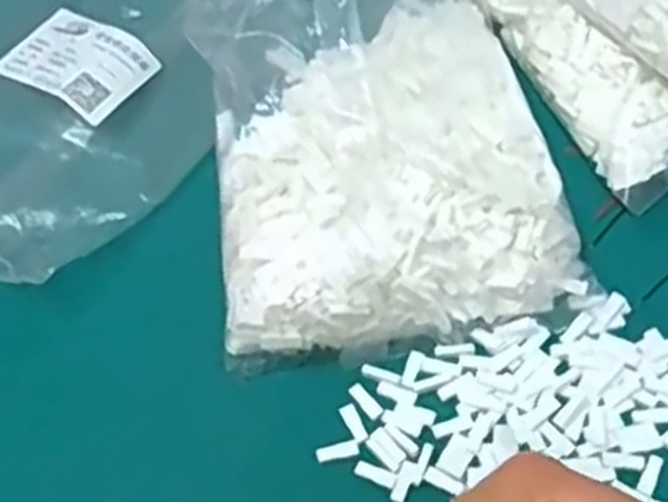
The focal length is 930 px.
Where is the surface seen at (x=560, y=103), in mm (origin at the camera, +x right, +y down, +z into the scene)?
(125, -81, 510)

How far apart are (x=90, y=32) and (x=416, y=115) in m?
0.209

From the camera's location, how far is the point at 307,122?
0.500 m

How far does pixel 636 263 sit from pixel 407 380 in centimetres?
13.9

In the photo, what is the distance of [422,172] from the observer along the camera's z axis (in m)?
0.455

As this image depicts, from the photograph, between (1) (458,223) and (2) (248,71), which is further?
(2) (248,71)

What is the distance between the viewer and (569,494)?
0.922ft

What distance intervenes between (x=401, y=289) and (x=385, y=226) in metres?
0.032

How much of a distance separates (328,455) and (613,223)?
0.198 meters

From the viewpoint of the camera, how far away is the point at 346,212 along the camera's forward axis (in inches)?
17.36

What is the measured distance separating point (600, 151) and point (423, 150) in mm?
101

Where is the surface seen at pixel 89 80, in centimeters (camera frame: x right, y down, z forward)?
(-13.5, -9.4, 53.4)

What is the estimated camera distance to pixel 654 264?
475 mm

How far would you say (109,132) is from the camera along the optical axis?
535mm

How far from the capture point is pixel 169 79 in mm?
557

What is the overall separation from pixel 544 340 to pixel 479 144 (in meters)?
0.105

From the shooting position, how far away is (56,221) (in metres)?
0.501

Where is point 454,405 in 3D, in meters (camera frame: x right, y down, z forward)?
(0.057, 0.074, 0.434)

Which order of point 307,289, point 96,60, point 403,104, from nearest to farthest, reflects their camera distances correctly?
1. point 307,289
2. point 403,104
3. point 96,60

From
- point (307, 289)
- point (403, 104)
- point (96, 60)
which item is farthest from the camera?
point (96, 60)

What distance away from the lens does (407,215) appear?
44.3 cm

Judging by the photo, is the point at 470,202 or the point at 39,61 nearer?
the point at 470,202
